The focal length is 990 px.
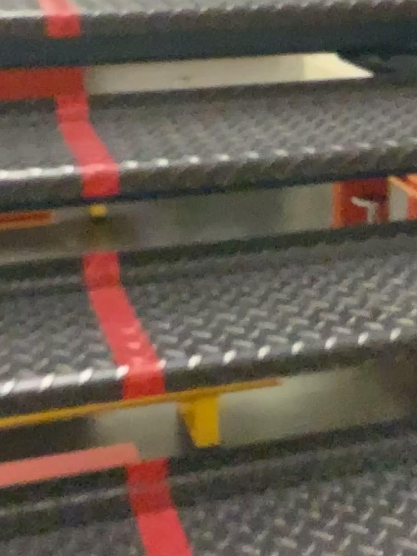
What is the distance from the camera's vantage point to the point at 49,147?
151cm

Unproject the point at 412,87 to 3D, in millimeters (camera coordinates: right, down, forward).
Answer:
(357, -334, 1708)

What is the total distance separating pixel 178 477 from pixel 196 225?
0.45 m

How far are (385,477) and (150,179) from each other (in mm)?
522

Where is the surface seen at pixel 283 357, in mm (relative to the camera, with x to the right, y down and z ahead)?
(94, 100, 1232)

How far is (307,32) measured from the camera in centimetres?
179

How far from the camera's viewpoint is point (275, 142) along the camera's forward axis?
149cm

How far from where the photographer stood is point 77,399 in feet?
3.83

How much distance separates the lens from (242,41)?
179 centimetres

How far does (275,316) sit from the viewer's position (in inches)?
51.7

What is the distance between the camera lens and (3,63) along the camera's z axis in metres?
1.63

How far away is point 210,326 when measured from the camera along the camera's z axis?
129 centimetres

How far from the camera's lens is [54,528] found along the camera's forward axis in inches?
46.3

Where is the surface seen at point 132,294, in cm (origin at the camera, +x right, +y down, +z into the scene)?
(-10, 2, 137)
